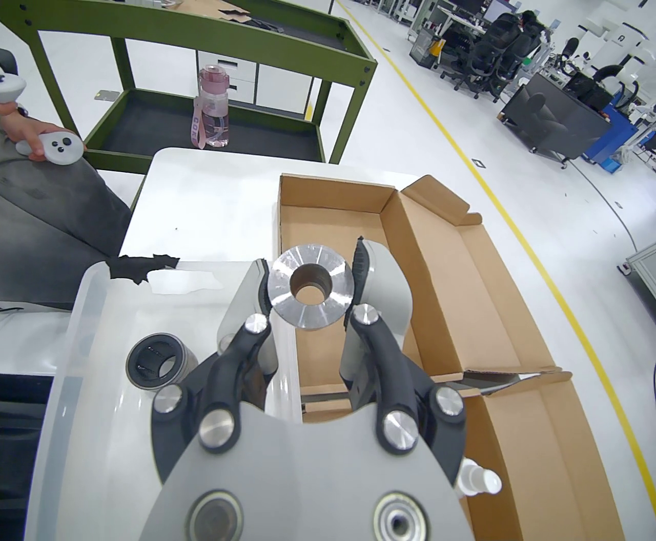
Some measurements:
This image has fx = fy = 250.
pixel of the black bushing: (160, 360)
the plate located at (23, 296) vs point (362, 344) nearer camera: plate not visible
